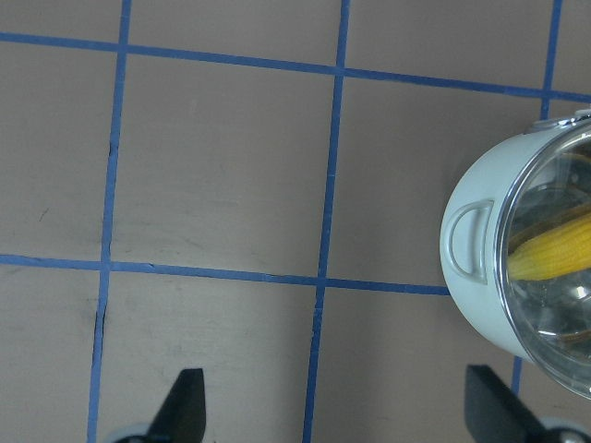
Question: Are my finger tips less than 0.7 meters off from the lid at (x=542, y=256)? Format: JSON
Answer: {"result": true}

